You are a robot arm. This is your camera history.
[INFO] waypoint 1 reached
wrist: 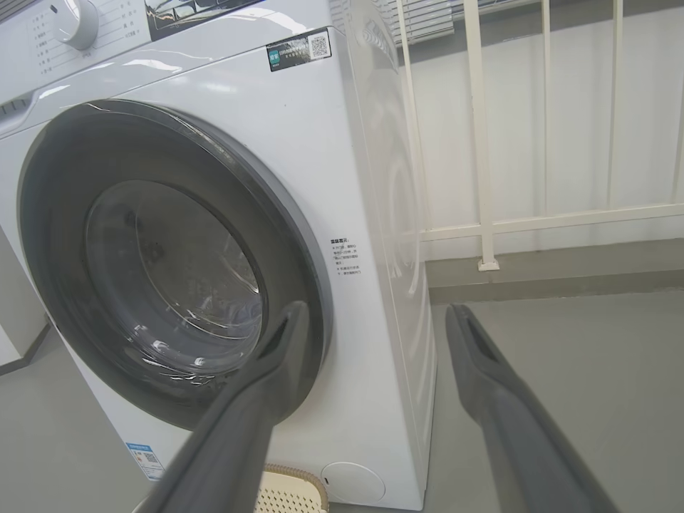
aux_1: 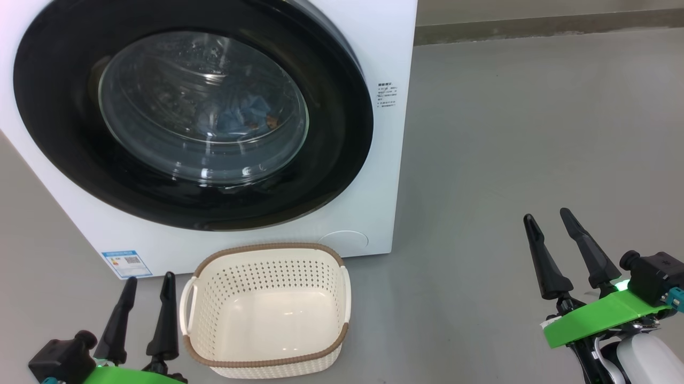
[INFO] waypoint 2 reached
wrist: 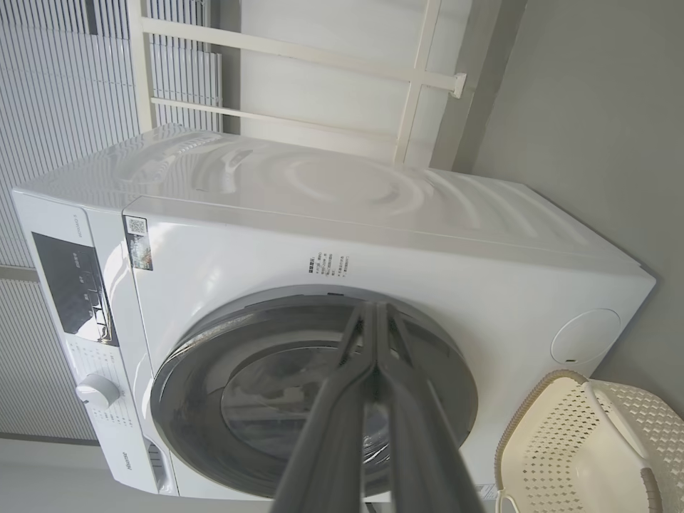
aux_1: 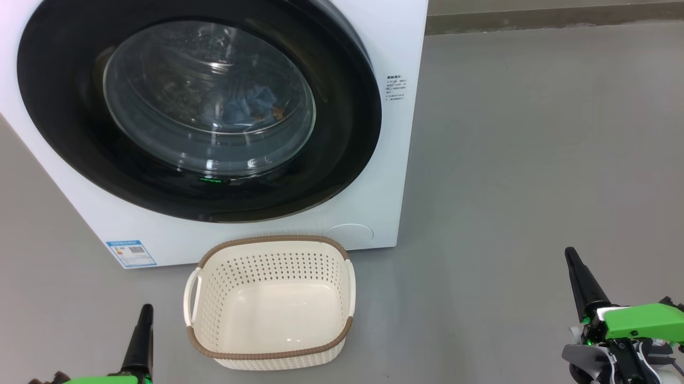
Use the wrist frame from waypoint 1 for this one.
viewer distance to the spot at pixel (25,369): 147 cm
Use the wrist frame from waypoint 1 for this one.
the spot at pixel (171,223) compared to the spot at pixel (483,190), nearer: the spot at pixel (171,223)
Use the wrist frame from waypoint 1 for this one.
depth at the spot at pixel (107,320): 56 cm
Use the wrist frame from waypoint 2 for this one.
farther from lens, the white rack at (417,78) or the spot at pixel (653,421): the white rack at (417,78)
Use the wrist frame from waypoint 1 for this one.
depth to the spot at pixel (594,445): 58 cm
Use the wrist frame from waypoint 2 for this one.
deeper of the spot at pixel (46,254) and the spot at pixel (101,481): the spot at pixel (101,481)
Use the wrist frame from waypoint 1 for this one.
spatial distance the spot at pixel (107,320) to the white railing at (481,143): 116 cm
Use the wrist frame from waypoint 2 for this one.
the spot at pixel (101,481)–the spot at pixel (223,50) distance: 223 cm
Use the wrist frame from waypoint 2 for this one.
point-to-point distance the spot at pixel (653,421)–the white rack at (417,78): 112 cm
